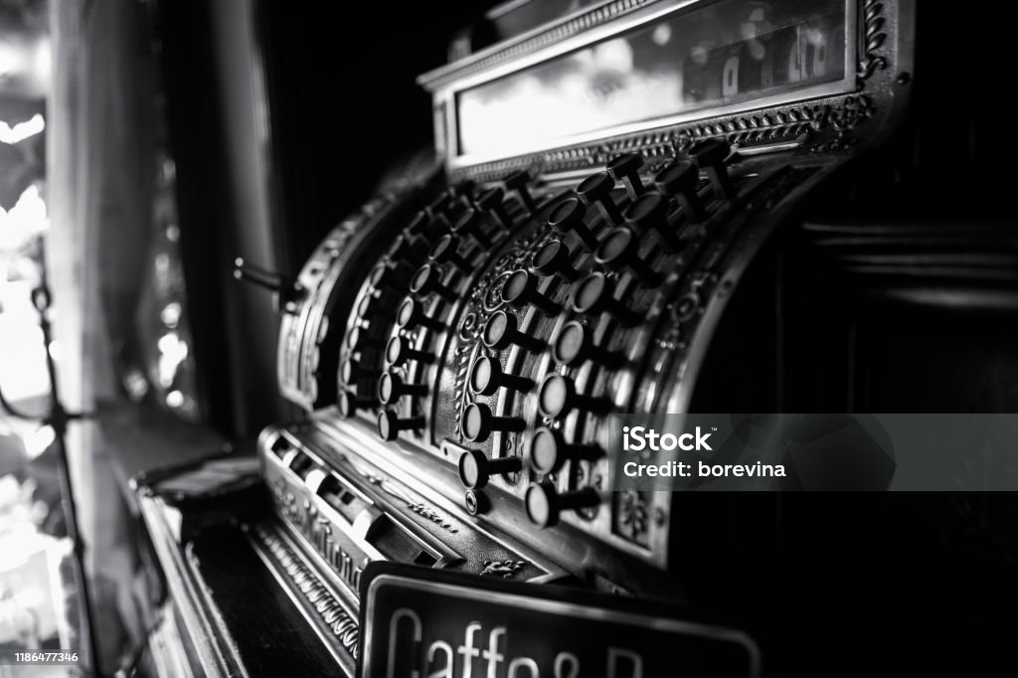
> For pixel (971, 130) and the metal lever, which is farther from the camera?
the metal lever
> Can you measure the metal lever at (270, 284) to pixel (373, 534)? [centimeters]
about 36 cm
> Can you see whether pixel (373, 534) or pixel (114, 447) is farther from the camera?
pixel (114, 447)
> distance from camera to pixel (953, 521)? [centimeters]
about 50 cm
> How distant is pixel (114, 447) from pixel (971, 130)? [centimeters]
about 118 cm
